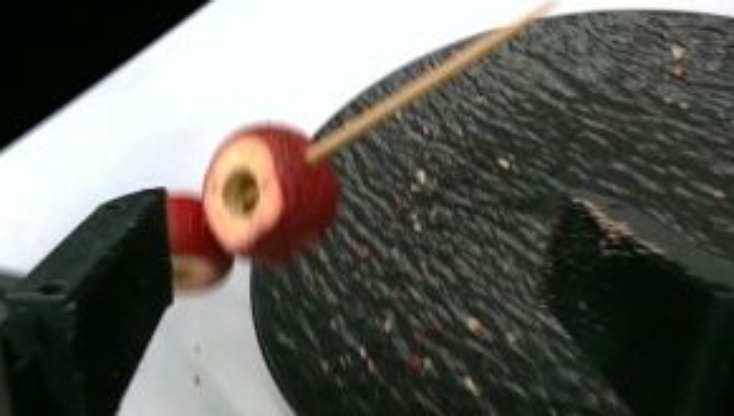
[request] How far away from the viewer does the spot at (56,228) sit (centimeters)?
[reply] 32.3
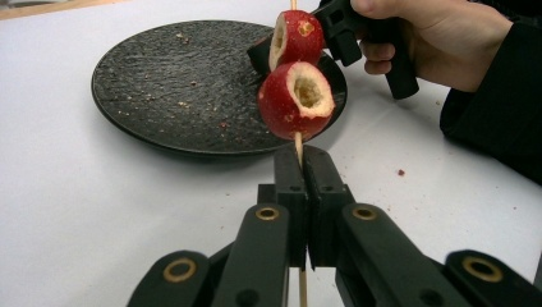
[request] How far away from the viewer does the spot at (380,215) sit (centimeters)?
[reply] 6.9
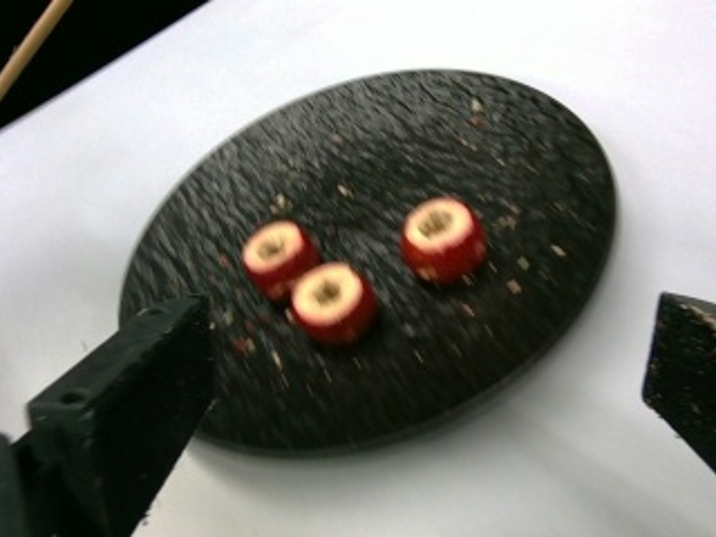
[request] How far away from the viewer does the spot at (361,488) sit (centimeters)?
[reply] 15.5
